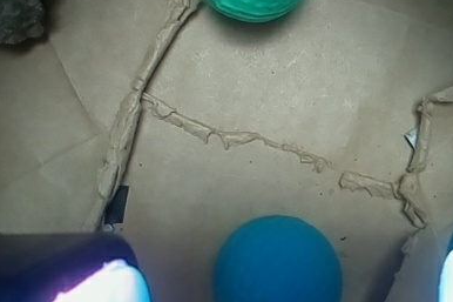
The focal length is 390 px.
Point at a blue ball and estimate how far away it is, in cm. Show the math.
Pixel: (277, 270)
Opposite edges: (214, 283), (342, 283)
Apparent size = 342 - 214 = 128 px
Real size ≈ 4.0 cm
Distance from the camera = focal length × real size / apparent size = 390 × 4.0 / 128 = 12.2 cm
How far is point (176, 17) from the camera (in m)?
0.141
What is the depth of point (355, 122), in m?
0.146
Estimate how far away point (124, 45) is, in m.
0.141
